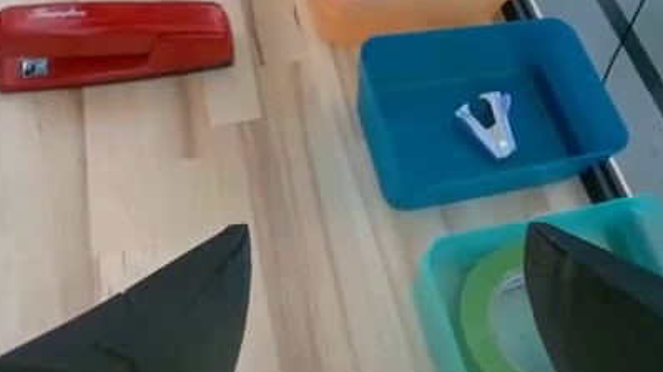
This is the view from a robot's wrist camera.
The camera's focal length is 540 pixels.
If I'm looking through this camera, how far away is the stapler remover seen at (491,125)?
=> 45.0 cm
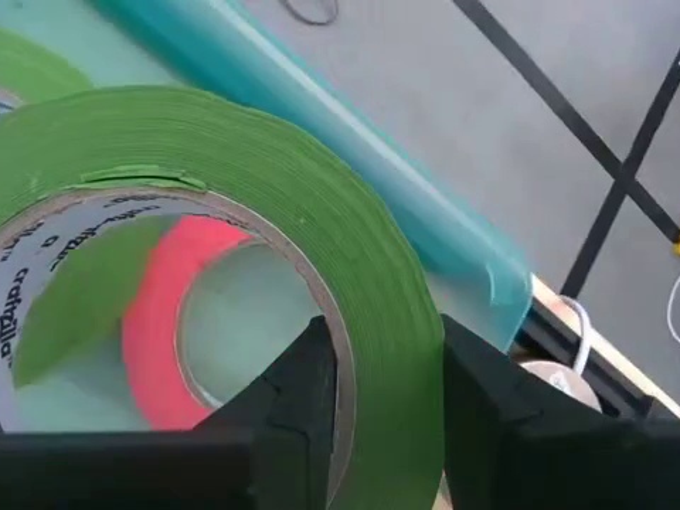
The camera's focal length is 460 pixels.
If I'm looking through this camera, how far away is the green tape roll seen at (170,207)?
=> 9.9 cm
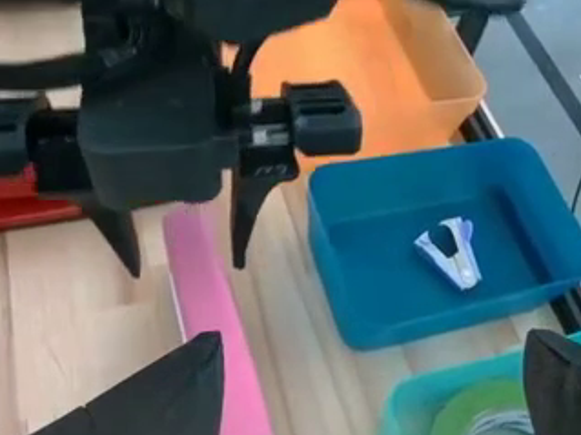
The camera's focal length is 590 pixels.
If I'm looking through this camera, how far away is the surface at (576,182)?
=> 164.7 cm
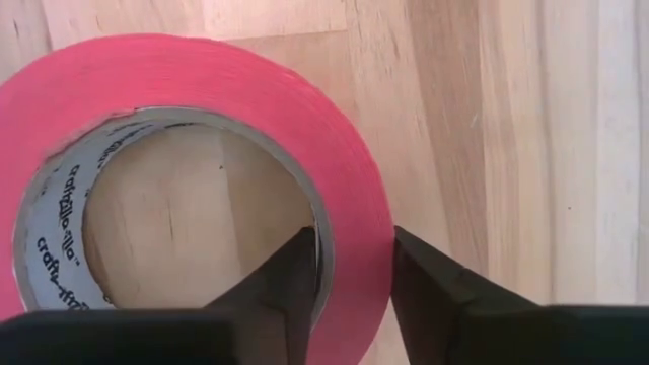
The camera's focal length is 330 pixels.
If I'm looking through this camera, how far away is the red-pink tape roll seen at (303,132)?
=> 8.7 cm
